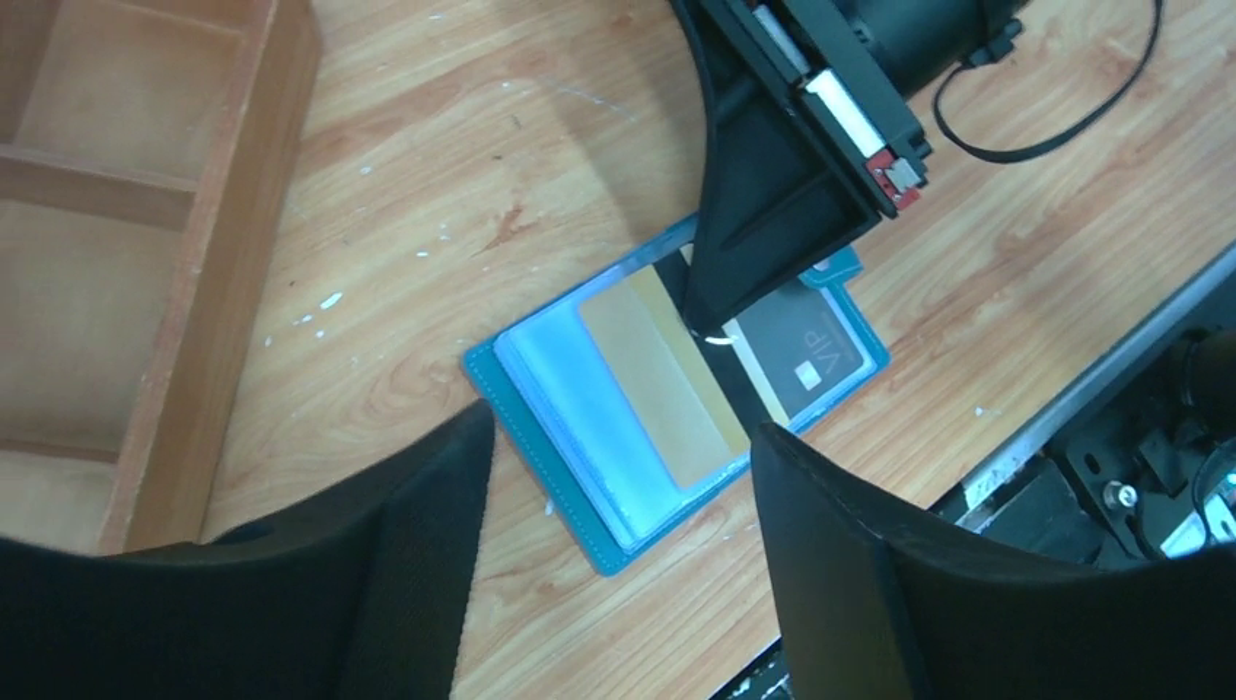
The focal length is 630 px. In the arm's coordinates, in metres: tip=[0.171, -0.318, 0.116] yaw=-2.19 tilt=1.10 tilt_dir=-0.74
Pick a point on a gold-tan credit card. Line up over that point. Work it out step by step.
Gold-tan credit card: at (663, 382)
Spot straight below the gripper: (573, 454)
Gap right in the image ≈ 0.034 m
Gap up in the image ≈ 0.029 m
Image right, in the arm's axes = (cos(yaw), sin(yaw)) = (cos(-2.19), sin(-2.19)) = (-0.580, -0.814)
Image up, in the arm's axes = (-sin(yaw), cos(yaw)) = (0.814, -0.580)
Move = gap right * image right + gap up * image up = 0.034 * (-0.580, -0.814) + 0.029 * (0.814, -0.580) = (0.004, -0.044) m
Target = tip + move = (0.171, -0.318) + (0.004, -0.044) = (0.175, -0.362) m
Length of the move = sqrt(0.004^2 + (-0.044)^2) = 0.044 m
Lined up before the move (within 0.02 m)? 0.044 >= 0.02, so no
